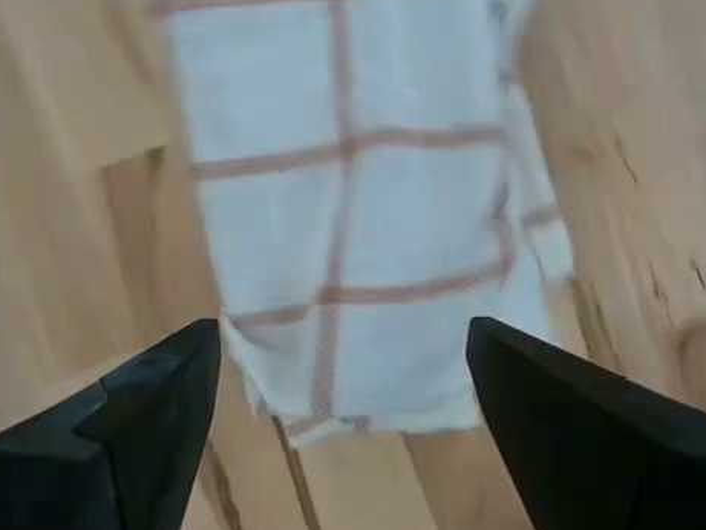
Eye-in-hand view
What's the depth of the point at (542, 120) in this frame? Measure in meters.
0.227 m
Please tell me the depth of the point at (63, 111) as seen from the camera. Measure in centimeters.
17.8 cm
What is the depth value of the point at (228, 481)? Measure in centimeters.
20.2 cm
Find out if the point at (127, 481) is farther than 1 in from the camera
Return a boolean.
true
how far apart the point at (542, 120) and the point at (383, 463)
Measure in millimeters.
166 mm
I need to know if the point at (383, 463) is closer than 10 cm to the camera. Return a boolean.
false
